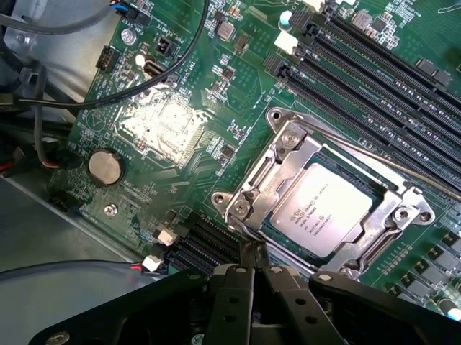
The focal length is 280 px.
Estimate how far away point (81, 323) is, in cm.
7.6
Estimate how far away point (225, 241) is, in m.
0.166
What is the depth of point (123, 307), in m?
0.083
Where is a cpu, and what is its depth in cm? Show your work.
Pixel: (323, 208)
Endpoints: (296, 243), (344, 179)
Size in pixels = sqrt((344 - 296)^2 + (243 - 179)^2) = 80 px
Physical size ≈ 4.2 cm
Distance from the camera = focal length * physical size / size in pixels = 280 * 4.2 / 80 = 14.7 cm
